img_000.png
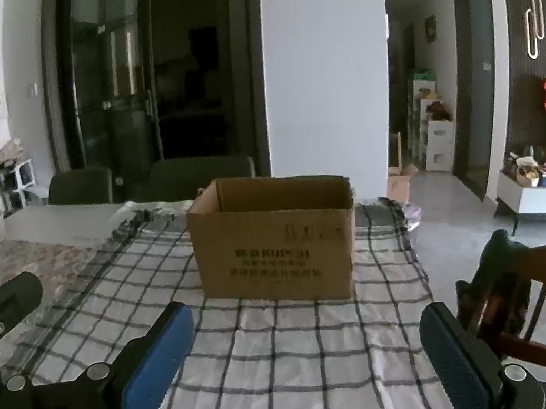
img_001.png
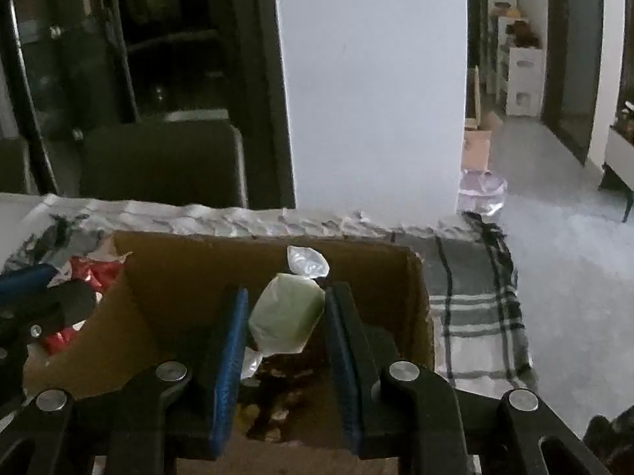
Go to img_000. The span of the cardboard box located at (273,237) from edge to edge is 22.8 cm.
